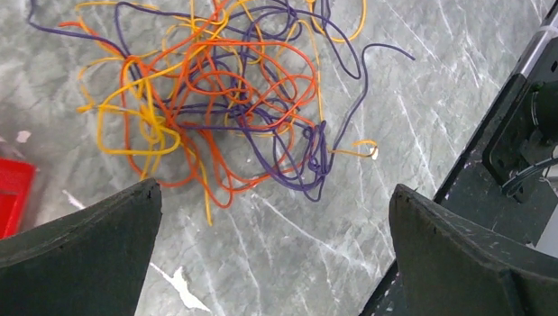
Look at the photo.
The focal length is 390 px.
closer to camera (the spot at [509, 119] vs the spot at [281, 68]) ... spot at [281, 68]
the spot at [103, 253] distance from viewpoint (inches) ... 4.1
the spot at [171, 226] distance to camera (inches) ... 10.0
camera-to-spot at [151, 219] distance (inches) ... 5.6
